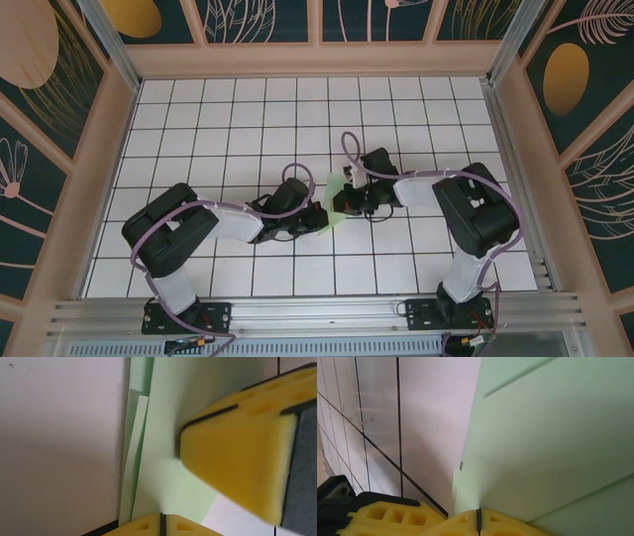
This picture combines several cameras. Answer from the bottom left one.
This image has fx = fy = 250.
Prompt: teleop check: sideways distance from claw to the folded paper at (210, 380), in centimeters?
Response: 2.1 centimeters right, more or less.

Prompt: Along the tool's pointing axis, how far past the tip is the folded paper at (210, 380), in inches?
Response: Close to 1.7 inches.

